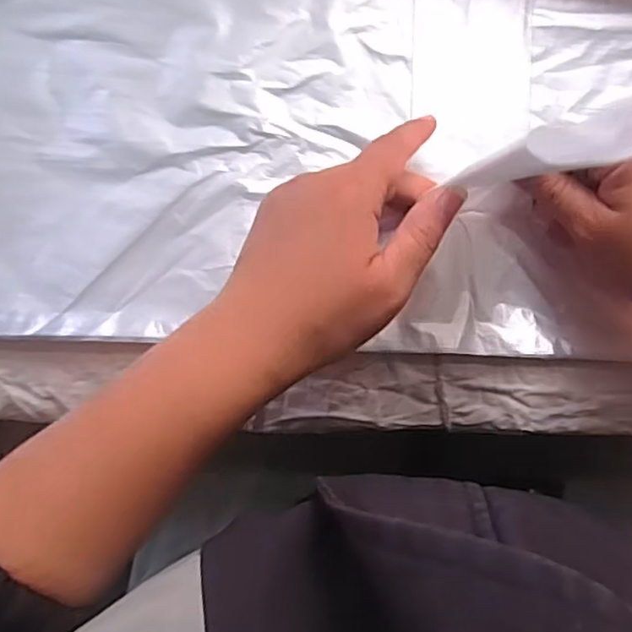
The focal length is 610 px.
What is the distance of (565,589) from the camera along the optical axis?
0.129 meters

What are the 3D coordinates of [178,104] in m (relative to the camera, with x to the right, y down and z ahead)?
(-0.067, -0.108, 0.319)

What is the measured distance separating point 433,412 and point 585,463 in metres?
0.179

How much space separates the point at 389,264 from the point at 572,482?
28.0cm

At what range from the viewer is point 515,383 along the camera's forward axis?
12.20 inches

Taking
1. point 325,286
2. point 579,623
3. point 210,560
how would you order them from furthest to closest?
1. point 325,286
2. point 210,560
3. point 579,623

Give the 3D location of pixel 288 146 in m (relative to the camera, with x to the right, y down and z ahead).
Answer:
(-0.012, -0.087, 0.316)

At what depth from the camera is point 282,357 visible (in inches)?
9.58

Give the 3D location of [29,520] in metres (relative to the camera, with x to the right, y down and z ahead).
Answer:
(-0.099, 0.072, 0.232)

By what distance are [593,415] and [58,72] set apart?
327 mm

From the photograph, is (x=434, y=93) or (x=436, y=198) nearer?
(x=436, y=198)

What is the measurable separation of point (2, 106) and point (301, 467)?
0.274 m

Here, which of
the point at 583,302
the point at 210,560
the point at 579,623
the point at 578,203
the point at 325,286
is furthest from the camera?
the point at 583,302

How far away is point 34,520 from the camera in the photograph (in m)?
0.232

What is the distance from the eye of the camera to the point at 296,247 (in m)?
0.250

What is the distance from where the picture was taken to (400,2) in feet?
1.026

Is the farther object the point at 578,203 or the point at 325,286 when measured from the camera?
the point at 578,203

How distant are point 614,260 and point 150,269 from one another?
22.0cm

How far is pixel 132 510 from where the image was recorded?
24.2cm

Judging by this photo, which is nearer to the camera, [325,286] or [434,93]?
[325,286]

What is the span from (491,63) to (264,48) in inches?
4.64

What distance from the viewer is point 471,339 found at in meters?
0.302

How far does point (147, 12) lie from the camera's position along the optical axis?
323 millimetres
